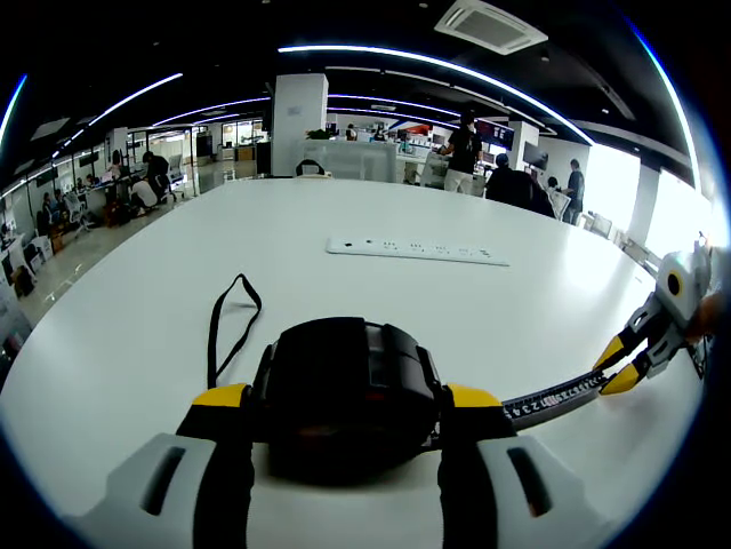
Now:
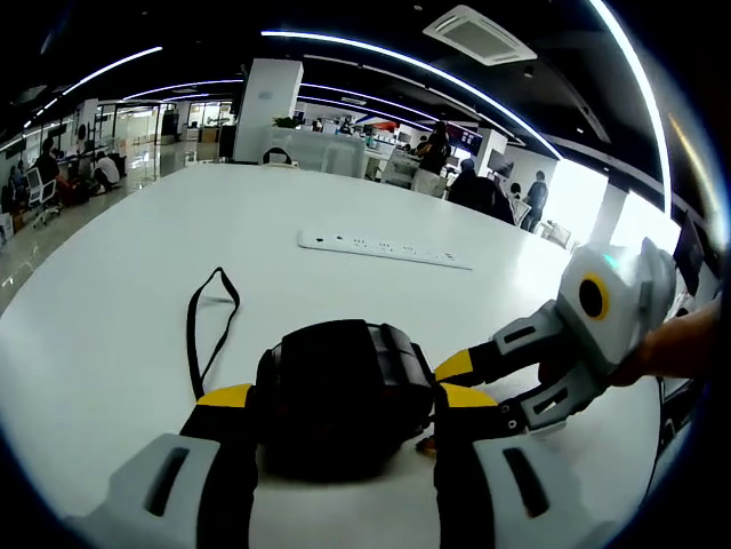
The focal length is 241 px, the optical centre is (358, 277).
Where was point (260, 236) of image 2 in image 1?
[289, 244]
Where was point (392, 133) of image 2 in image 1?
[426, 136]
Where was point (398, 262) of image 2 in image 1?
[429, 262]
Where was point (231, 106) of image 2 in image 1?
[262, 124]
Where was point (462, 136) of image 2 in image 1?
[493, 132]
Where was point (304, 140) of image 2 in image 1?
[337, 150]
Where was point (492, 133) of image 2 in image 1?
[523, 125]
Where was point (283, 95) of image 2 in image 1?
[312, 108]
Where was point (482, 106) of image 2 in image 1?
[509, 99]
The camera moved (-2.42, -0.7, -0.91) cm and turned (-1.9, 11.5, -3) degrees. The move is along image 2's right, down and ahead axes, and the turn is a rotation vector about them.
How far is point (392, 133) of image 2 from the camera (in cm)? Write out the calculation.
In image 1: (426, 136)
Lens distortion: too large to triangulate
Estimated depth ≈ 534.8 cm
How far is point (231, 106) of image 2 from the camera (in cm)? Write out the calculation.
In image 1: (262, 124)
Lens distortion: too large to triangulate
Estimated depth ≈ 376.4 cm
